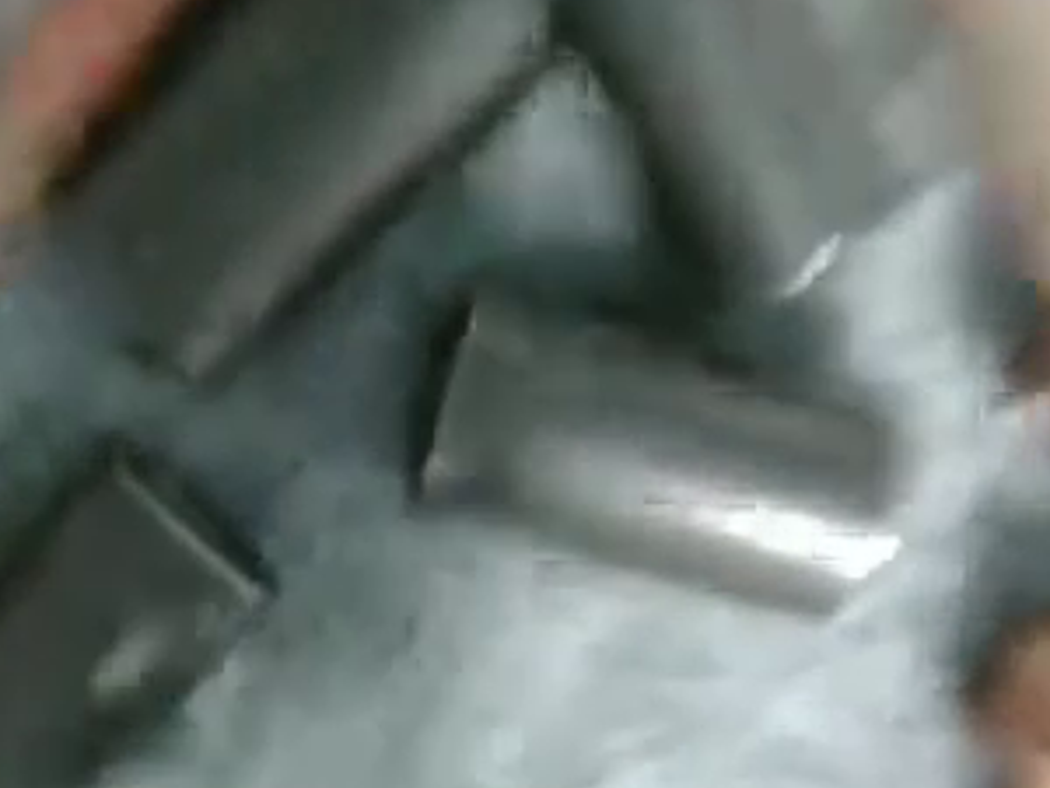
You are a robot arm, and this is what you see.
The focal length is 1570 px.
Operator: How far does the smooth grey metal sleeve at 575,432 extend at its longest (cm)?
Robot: Around 3.5 centimeters
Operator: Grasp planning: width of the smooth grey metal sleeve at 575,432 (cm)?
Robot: Around 1.6 centimeters
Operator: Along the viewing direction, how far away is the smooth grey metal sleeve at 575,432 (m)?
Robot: Around 0.117 meters
